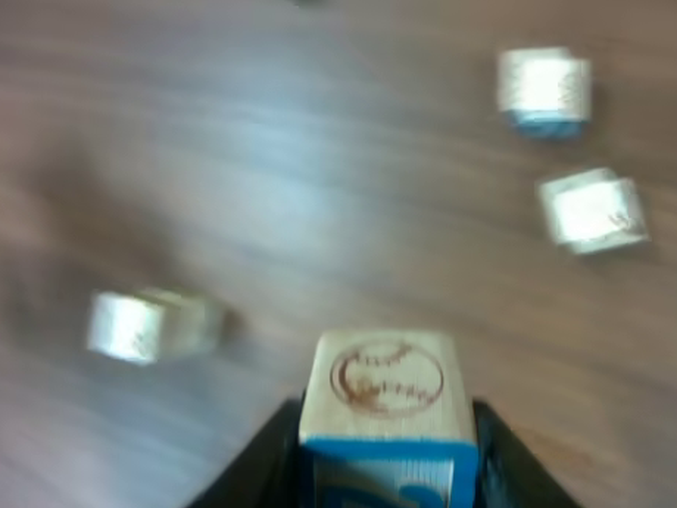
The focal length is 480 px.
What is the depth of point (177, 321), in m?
0.268
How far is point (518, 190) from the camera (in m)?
0.262
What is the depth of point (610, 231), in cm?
22.2
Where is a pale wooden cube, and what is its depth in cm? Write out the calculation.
Location: (387, 438)
Endpoints: (300, 421), (473, 421)
Apparent size = 473 - 300 = 173 px
Actual size ~ 2.9 cm
Depth = focal length * actual size / apparent size = 480 * 2.9 / 173 = 8.0 cm
